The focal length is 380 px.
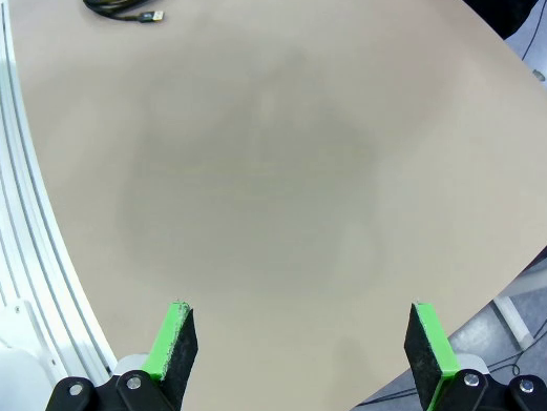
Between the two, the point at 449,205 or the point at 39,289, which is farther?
the point at 39,289

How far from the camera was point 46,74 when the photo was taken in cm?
41.4

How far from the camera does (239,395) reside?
0.974 ft

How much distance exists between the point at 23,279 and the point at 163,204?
1.010 ft

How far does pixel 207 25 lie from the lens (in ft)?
1.407

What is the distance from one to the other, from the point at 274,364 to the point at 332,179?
0.177 m

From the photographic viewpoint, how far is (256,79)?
1.310 feet

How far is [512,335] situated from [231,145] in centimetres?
127.7

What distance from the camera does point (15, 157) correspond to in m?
0.540

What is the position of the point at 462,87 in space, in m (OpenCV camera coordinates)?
(0.221, -0.141, 0.401)

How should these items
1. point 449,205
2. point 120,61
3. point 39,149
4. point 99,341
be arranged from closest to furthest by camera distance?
point 449,205
point 39,149
point 120,61
point 99,341

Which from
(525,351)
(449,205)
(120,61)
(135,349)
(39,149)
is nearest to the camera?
(135,349)

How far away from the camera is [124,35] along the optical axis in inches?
16.86

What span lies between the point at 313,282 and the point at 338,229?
5.3cm

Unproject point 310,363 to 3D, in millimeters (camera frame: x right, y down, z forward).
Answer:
(31, 133, 306)

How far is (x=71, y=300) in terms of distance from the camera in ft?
1.518

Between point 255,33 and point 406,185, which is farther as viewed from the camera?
point 255,33

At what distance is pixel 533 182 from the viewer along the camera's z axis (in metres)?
0.362

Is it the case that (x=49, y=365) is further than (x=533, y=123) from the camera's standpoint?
Yes

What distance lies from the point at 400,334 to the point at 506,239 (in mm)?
152

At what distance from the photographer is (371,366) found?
30.5cm

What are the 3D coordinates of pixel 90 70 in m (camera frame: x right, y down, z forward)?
(-0.221, -0.164, 0.411)

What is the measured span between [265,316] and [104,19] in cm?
42.8
